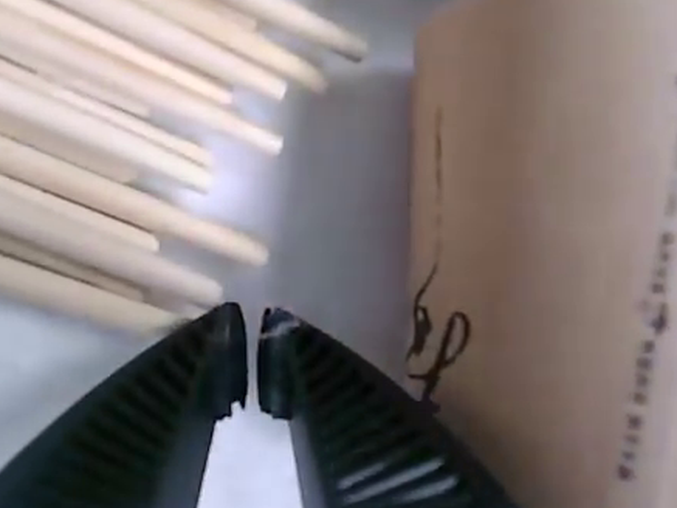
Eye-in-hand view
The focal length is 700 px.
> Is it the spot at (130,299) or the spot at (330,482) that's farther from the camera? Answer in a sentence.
It would be the spot at (130,299).
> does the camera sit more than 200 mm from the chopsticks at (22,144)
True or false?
False
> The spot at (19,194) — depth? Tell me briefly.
Approximately 115 mm.
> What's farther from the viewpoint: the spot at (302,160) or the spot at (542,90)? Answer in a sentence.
The spot at (302,160) sits farther back.
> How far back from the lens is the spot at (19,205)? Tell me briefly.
Roughly 115 mm.
